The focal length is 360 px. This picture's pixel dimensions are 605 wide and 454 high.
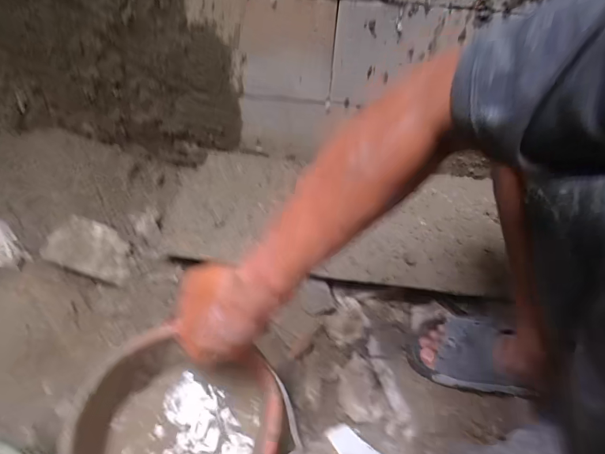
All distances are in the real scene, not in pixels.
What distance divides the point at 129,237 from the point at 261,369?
463 mm

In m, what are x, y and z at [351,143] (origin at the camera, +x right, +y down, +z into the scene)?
(0.040, -0.069, 0.300)

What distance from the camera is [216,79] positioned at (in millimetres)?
780

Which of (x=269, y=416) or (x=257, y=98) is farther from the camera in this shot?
(x=257, y=98)

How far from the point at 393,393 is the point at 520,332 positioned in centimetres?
23.3

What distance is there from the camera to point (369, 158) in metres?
0.300

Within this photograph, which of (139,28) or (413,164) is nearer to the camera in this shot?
(413,164)

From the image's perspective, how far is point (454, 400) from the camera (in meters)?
0.625

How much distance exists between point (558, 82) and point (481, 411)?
1.920 ft

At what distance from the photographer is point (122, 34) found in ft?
2.362

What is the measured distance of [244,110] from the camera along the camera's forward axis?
79.9 centimetres

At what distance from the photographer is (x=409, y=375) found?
2.095 feet

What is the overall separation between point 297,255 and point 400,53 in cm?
52.1

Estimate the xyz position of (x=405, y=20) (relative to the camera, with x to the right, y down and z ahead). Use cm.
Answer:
(17.7, -35.6, 62.5)

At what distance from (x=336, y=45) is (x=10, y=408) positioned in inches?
32.41

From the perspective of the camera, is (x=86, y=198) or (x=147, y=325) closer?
(x=147, y=325)

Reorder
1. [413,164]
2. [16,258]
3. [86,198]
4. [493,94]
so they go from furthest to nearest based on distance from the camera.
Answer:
[86,198]
[16,258]
[413,164]
[493,94]

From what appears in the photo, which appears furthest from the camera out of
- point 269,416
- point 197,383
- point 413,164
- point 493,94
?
point 197,383

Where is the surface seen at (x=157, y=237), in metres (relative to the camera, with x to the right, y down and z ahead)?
(-0.313, 0.023, 0.780)

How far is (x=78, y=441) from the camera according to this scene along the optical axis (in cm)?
40.6

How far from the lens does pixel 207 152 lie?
3.090ft

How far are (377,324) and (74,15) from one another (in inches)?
33.13

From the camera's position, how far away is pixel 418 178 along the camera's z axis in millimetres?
330
